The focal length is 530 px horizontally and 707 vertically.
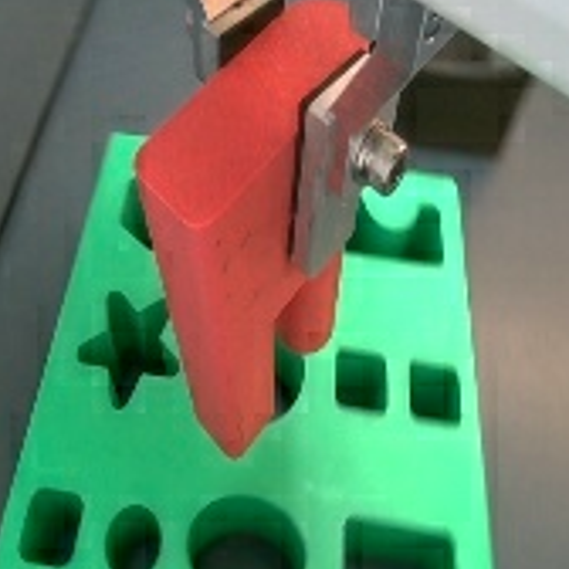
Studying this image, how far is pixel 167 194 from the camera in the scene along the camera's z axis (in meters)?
0.111

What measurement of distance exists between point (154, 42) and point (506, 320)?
0.338 m

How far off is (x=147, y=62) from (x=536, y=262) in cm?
33.6

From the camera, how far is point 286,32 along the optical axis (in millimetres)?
135

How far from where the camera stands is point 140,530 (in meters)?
0.265

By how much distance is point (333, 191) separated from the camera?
122 mm

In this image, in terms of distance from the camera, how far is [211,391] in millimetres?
157

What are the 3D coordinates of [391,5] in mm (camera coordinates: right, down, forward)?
(19, -38, 100)

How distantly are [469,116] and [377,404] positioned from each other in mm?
202

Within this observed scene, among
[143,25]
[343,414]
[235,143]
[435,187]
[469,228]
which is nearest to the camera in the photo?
[235,143]

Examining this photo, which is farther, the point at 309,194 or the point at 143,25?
the point at 143,25

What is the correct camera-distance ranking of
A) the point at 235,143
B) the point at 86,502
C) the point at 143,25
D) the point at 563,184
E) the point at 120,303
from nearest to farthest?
1. the point at 235,143
2. the point at 86,502
3. the point at 120,303
4. the point at 563,184
5. the point at 143,25

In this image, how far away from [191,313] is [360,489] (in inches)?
6.19

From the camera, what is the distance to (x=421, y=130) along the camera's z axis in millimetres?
424

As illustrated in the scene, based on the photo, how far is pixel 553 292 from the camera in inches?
15.10

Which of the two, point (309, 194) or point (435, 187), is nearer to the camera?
point (309, 194)

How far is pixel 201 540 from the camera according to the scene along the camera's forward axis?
10.68 inches

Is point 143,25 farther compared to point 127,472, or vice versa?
point 143,25

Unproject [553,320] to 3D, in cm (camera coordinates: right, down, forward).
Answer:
(18.3, 1.8, 37.3)

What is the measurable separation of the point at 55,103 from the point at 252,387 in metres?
0.349

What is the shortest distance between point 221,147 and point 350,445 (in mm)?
181

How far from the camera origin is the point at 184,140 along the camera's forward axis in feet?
0.384

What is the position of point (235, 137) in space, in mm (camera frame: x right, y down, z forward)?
(-11, -24, 118)
